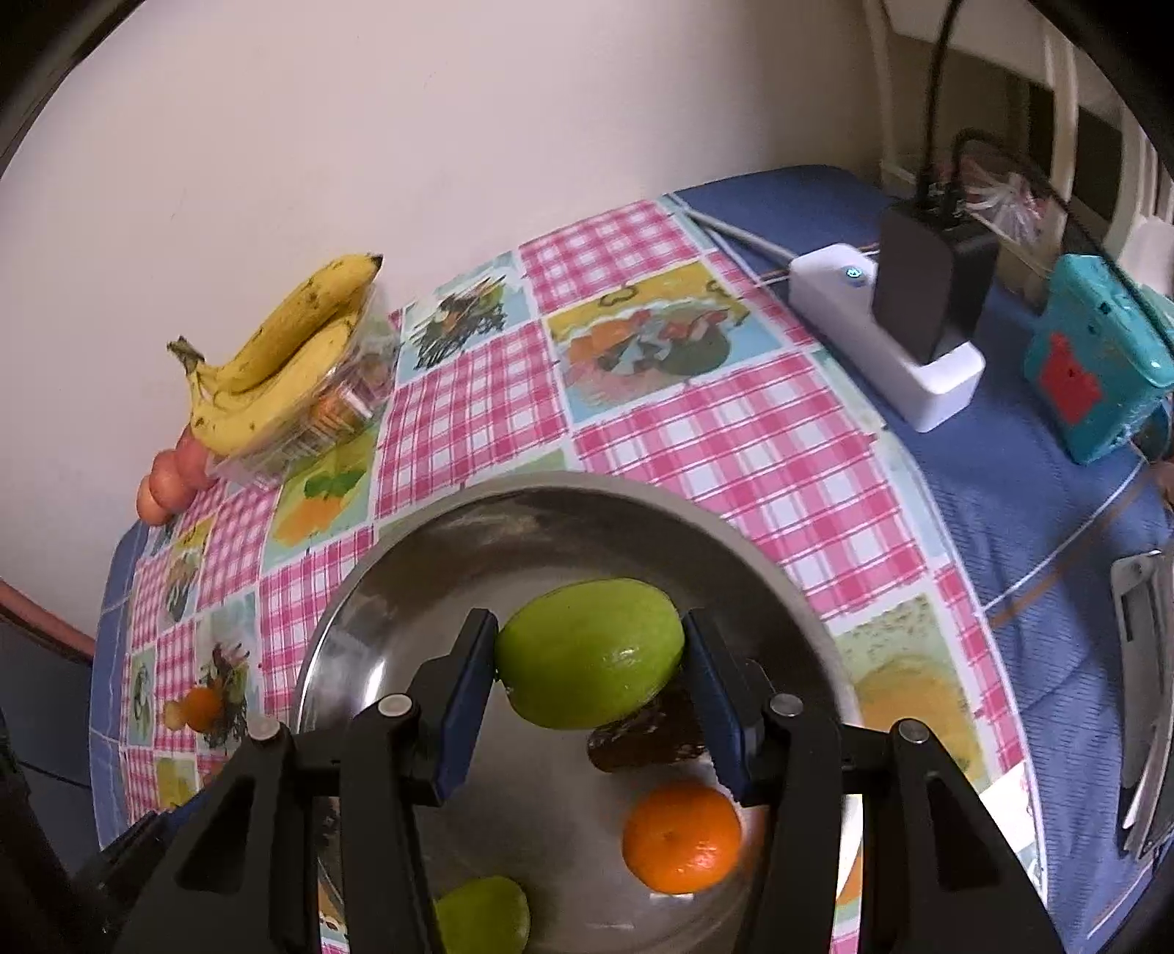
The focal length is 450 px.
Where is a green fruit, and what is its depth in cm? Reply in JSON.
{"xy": [585, 654], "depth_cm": 10.3}
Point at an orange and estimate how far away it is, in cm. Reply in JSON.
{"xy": [682, 836], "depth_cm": 10.5}
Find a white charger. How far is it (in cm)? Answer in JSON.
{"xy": [833, 279], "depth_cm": 18.8}
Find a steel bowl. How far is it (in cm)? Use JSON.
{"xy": [536, 816], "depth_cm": 14.7}
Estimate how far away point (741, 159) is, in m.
0.307
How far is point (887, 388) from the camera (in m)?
0.174
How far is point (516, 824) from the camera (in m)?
0.147
